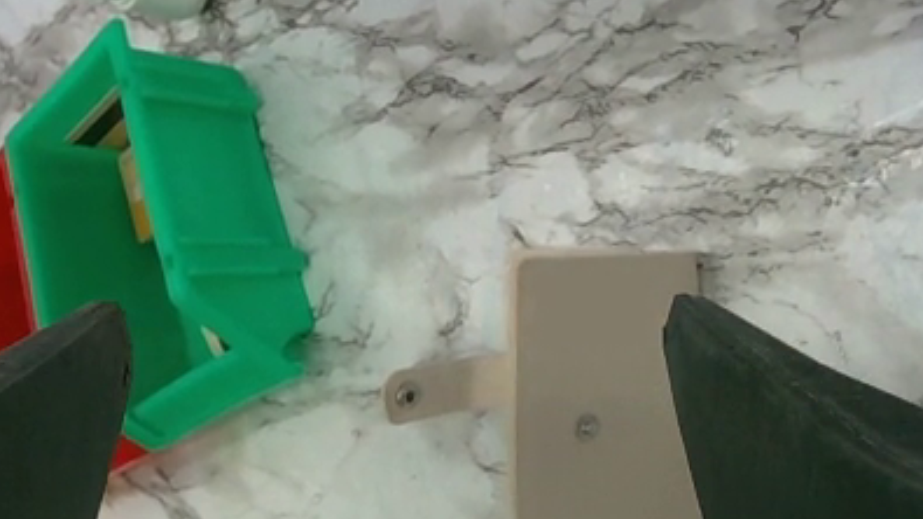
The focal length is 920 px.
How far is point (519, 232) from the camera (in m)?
0.366
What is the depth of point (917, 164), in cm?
27.2
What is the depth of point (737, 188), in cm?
30.8
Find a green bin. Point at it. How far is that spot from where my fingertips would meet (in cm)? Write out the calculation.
Where the fingertips would meet: pixel (393, 323), depth ≈ 14.9 cm
Green bin: pixel (216, 302), depth ≈ 39.3 cm
Forward = object depth - fingertip depth = 39.3 - 14.9 = 24.4 cm
Right of the fingertips ≈ -8.6 cm
Down from the fingertips ≈ 2.4 cm
Straight-line distance = √(forward² + right² + down²) = √(24.4² + (-8.6)² + 2.4²) = 26.0 cm
